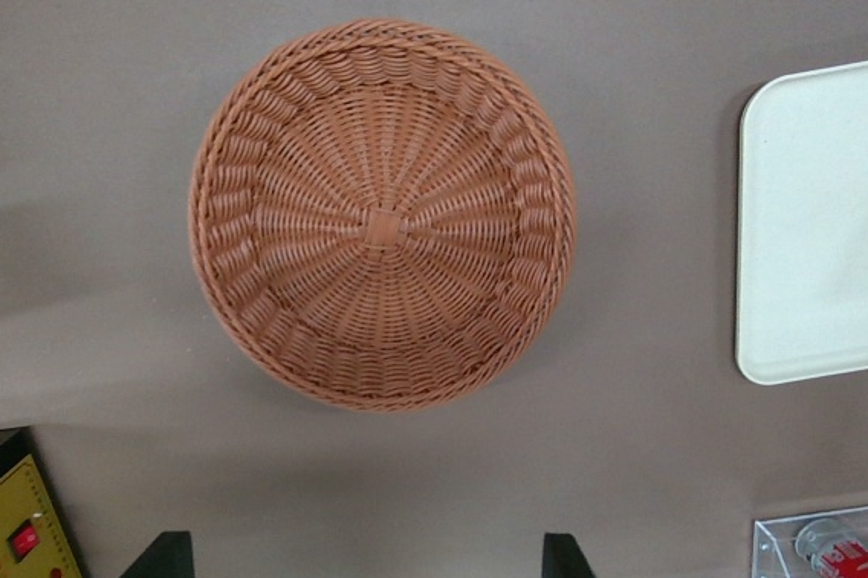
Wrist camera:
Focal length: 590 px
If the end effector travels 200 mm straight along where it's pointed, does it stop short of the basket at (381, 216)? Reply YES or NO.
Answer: YES
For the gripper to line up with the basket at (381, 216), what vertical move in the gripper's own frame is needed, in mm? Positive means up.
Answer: 108
